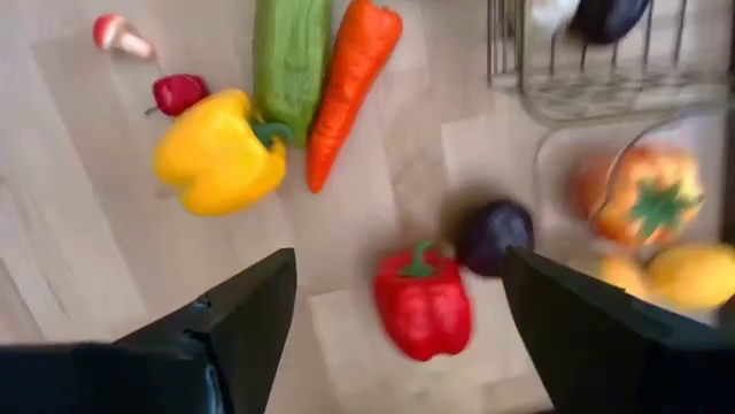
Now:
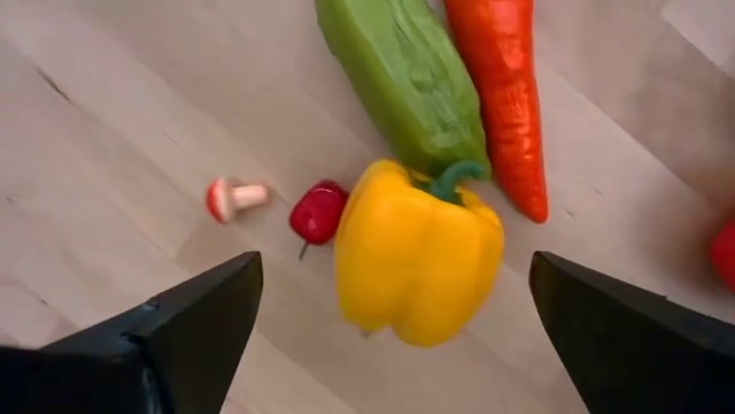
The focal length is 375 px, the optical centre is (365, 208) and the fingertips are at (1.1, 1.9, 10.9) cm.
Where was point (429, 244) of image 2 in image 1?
[229, 154]
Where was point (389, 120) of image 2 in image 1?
[260, 71]
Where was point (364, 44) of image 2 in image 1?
[272, 17]
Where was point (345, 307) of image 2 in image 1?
[154, 163]
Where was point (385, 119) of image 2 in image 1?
[259, 68]
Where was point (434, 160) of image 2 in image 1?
[270, 112]
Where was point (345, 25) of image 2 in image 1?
out of view
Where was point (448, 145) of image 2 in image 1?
[283, 109]
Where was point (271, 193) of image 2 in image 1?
[154, 56]
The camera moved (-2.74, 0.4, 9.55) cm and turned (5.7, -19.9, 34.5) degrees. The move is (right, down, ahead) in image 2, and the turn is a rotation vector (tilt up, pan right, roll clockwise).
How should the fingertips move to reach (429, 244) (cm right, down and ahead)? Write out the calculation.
Same point in image 1: (229, 154)
Lens distortion: small
Without the rotation = (229, 154) rotated by (-5.7, 19.9, -34.5) degrees = (362, 236)
Disparity in x = 362 − 429 = -67 px
Pixels from centre = 362 − 365 = -3 px
Depth = (focal length × move right − pixels from centre × move ahead) ÷ disparity = (375 × (-2.74) − (-3) × 9.55) ÷ (-67) = (-1027.5 − (-28.65)) ÷ (-67) = -998.85 ÷ (-67) = 14.9 cm
Right of the camera = (x − centre x) × depth ÷ focal length = (429 − 365) × 14.9 ÷ 375 = 2.5 cm
Down from the camera = (y − centre y) × depth ÷ focal length = (244 − 208) × 14.9 ÷ 375 = 1.4 cm
From the fingertips = (right, down, depth) − fingertips = (2.5, 1.4, 14.9) − (1.1, 1.9, 10.9) = (1.4, -0.5, 4.0) cm
If I closed now, would that point be between the fingertips? no
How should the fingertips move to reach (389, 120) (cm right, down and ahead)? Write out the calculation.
Same point in image 1: (260, 71)
Lens distortion: small
Without the rotation = (260, 71) rotated by (-5.7, 19.9, -34.5) degrees = (343, 157)
Disparity in x = 343 − 389 = -46 px
Pixels from centre = 343 − 365 = -22 px
Depth = (focal length × move right − pixels from centre × move ahead) ÷ disparity = (375 × (-2.74) − (-22) × 9.55) ÷ (-46) = (-1027.5 − (-210.1)) ÷ (-46) = -817.4 ÷ (-46) = 17.8 cm
Right of the camera = (x − centre x) × depth ÷ focal length = (389 − 365) × 17.8 ÷ 375 = 1.1 cm
Down from the camera = (y − centre y) × depth ÷ focal length = (120 − 208) × 17.8 ÷ 375 = -4.2 cm
From the fingertips = (right, down, depth) − fingertips = (1.1, -4.2, 17.8) − (1.1, 1.9, 10.9) = (0.0, -6.1, 6.9) cm
If I closed now, would that point be between the fingertips? no
